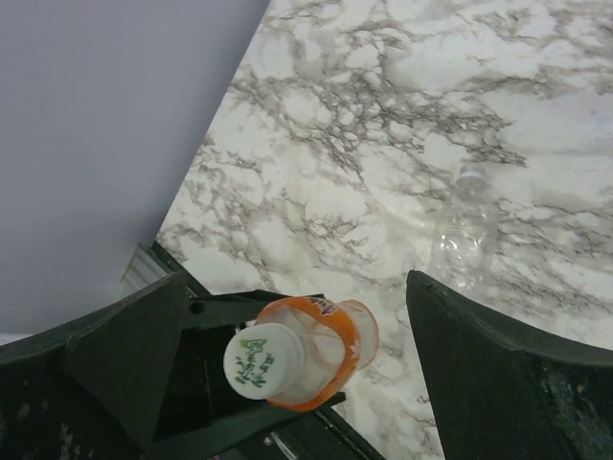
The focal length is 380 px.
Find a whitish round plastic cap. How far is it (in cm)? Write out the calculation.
Location: (264, 355)
Edges: (226, 374), (302, 346)
Span in the image = sqrt((302 - 226)^2 + (374 - 346)^2) = 81 px
True span ≈ 3.4 cm
Depth = focal length * true span / span in the image = 380 * 3.4 / 81 = 16.0 cm
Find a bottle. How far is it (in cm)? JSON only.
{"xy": [282, 369], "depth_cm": 15.1}
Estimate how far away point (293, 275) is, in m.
0.567
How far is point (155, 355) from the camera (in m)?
0.119
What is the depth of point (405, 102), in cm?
51.9
